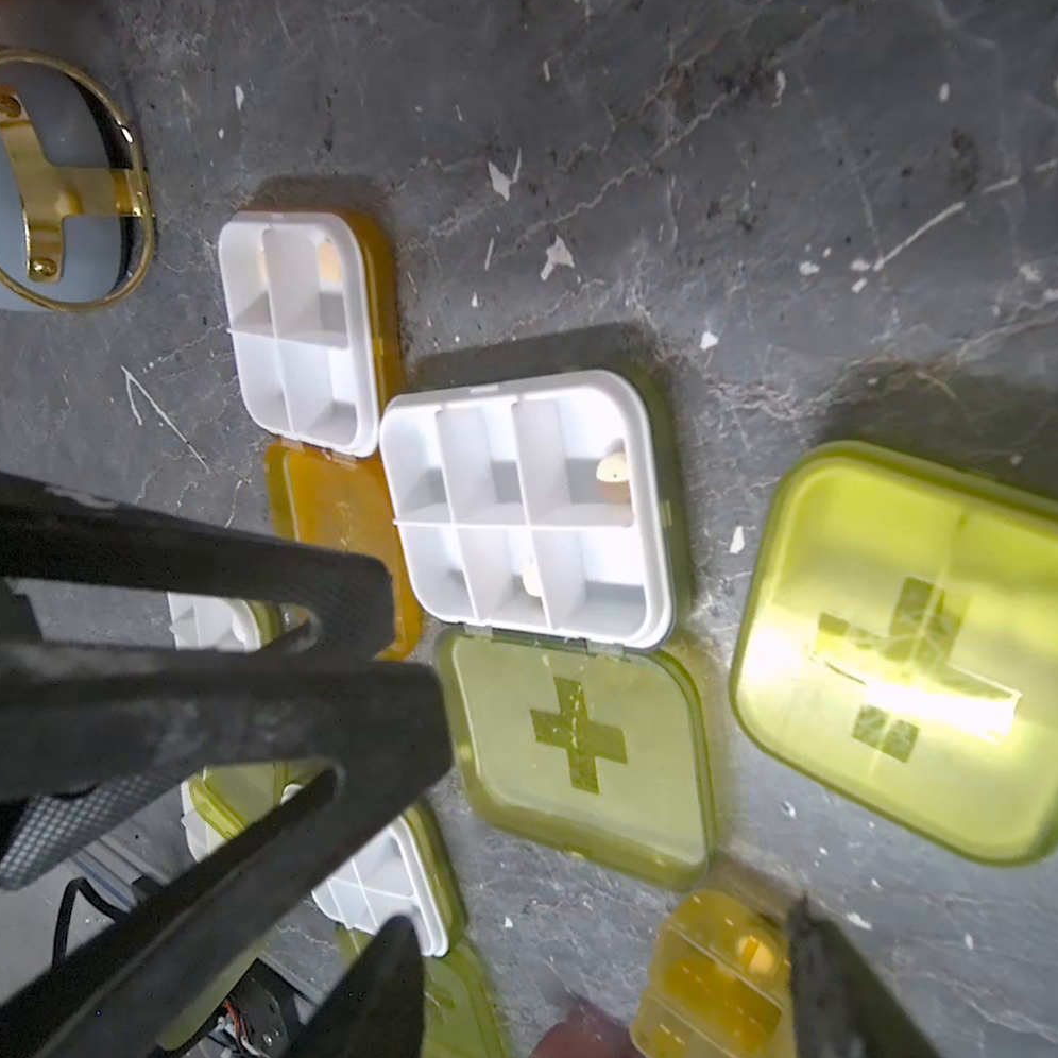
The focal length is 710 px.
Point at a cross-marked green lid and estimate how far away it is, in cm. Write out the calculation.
Pixel: (956, 631)
Edge pixels: (889, 817), (999, 485)
Size in pixels = sqrt((999 - 889)^2 + (817 - 485)^2) = 350 px
Physical size: about 7.0 cm
Depth = focal length * physical size / size in pixels = 710 * 7.0 / 350 = 14.2 cm
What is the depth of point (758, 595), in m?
0.16
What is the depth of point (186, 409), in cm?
30.9
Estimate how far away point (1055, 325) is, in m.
0.13
